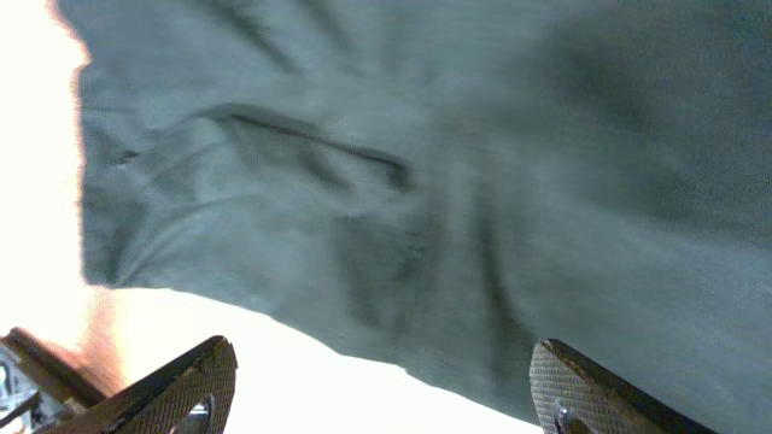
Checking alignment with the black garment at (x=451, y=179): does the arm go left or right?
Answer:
Right.
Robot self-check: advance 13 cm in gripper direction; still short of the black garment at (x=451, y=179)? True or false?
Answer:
False.
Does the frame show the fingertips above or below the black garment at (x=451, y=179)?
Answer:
Below.
